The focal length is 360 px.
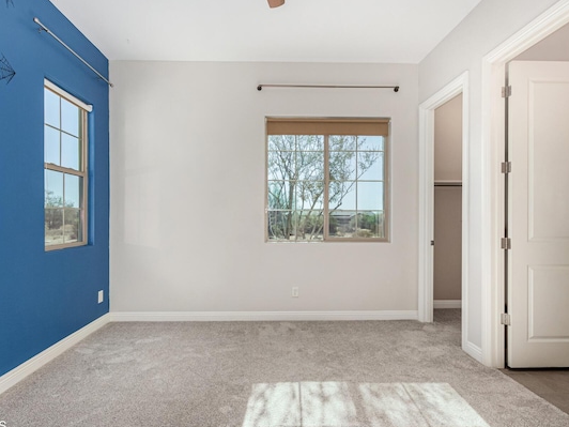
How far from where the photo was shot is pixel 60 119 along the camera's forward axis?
3.05m

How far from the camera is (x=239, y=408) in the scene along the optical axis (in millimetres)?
2088

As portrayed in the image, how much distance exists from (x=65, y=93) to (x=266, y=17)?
181 centimetres

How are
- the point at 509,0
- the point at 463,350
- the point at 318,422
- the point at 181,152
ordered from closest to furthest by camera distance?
the point at 318,422
the point at 509,0
the point at 463,350
the point at 181,152

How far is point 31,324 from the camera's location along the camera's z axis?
254cm

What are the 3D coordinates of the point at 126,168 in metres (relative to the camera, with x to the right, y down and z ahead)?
(-1.69, -0.48, 3.86)

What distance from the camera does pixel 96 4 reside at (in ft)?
9.34

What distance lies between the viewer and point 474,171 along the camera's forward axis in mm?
2946

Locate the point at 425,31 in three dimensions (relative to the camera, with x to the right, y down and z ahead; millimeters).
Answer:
(1260, -1634, 3345)

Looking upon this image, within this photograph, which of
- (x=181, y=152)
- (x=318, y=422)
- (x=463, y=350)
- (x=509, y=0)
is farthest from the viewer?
(x=181, y=152)

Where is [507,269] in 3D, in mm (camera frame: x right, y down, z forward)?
(1635, 410, 2733)

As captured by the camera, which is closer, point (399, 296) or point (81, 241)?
point (81, 241)

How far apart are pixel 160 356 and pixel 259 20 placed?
289 cm

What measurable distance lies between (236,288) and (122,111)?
7.40ft

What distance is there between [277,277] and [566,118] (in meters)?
2.82

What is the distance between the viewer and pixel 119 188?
385 centimetres

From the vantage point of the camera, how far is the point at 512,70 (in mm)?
2708

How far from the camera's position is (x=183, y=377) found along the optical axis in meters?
2.50

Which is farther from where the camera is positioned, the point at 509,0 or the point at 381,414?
the point at 509,0

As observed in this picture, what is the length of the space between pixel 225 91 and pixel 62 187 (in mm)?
1877

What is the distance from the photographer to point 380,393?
90.8 inches

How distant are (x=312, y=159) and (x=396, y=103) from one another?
1.09m

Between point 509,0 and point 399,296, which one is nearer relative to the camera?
point 509,0
